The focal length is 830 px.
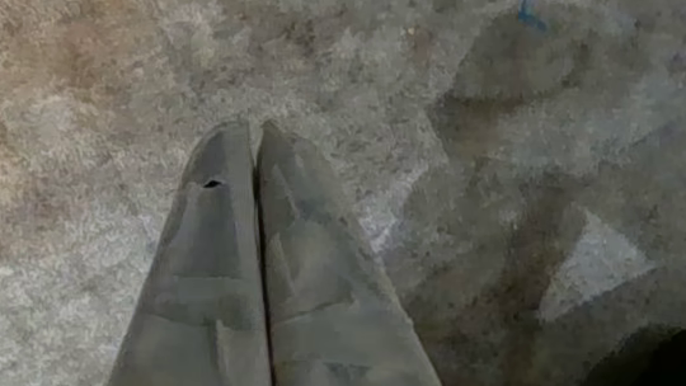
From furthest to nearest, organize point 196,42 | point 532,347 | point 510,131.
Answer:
point 532,347
point 510,131
point 196,42

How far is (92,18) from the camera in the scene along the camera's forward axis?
447 millimetres

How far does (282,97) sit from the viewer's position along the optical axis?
0.480 m

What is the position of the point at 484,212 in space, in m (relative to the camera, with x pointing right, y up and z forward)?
(0.081, -0.012, 0.523)

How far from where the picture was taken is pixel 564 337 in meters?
0.559

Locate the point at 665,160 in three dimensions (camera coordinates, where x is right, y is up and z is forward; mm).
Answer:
(183, 19, 531)

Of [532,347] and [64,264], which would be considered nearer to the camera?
[64,264]

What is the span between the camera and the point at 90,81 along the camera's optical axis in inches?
18.03

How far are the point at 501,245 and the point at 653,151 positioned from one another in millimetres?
102

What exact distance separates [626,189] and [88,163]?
32.2cm

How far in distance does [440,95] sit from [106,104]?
194 millimetres

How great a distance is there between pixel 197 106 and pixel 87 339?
168 mm

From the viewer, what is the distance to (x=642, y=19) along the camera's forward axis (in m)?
0.502

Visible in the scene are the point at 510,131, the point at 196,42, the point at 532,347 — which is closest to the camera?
the point at 196,42

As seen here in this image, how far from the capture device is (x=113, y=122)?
0.467 meters

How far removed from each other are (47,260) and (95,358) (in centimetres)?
7.3

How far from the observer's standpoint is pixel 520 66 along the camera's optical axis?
1.634 ft

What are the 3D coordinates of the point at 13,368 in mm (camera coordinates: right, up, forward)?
(-214, -115, 505)

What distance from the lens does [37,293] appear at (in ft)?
1.613

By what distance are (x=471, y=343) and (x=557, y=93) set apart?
0.164m

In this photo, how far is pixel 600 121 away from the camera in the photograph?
1.695 feet

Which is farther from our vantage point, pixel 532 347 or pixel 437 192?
pixel 532 347

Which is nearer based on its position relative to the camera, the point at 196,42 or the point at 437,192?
the point at 196,42
